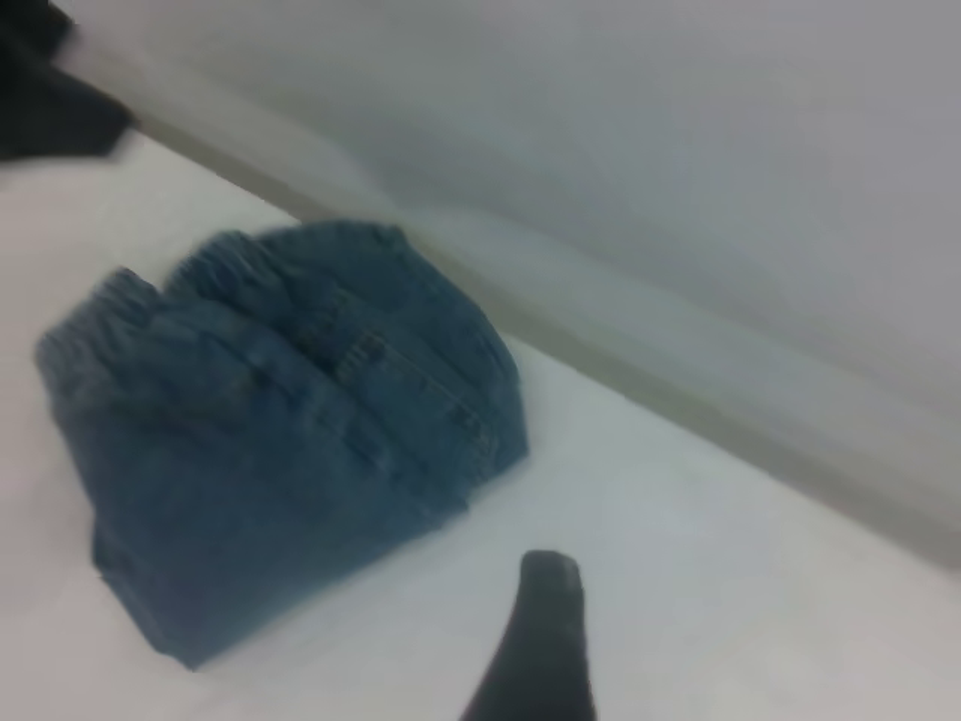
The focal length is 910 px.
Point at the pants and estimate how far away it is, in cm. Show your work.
Position in the image: (286, 434)
Edge pixels: (93, 505), (461, 294)
Size in the image = √((461 - 93)² + (505 - 294)²) = 424 px
True size ≈ 28.7 cm
Distance = focal length × true size / size in the image = 910 × 28.7 / 424 = 61.6 cm
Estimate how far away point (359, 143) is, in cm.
67.8
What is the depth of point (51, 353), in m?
0.671
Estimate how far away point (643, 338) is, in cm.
65.7
